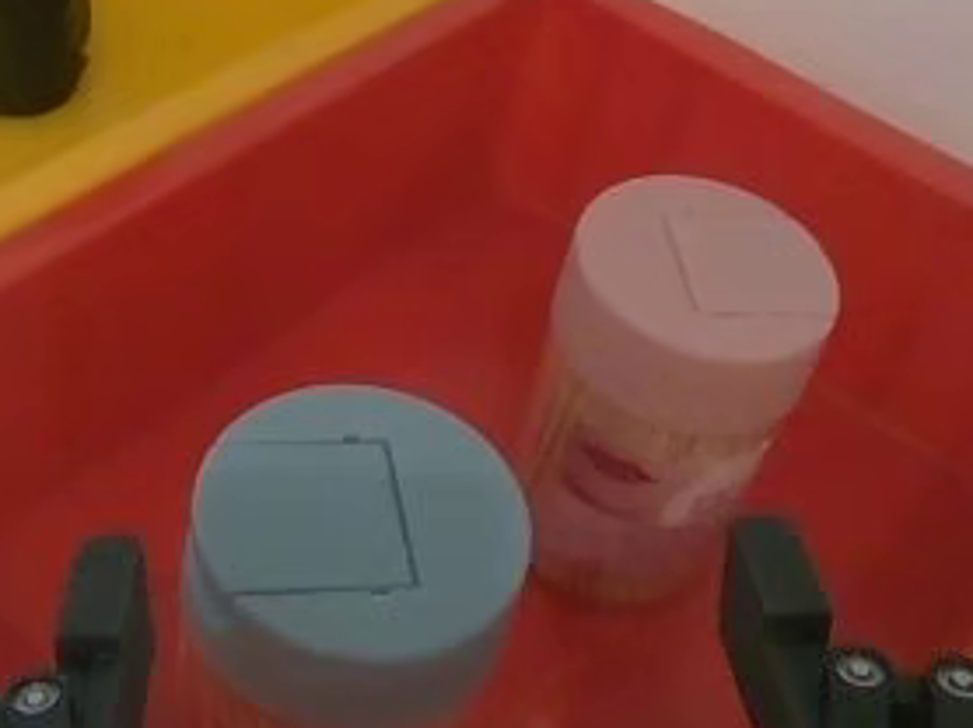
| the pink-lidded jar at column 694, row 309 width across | 4.6 centimeters |
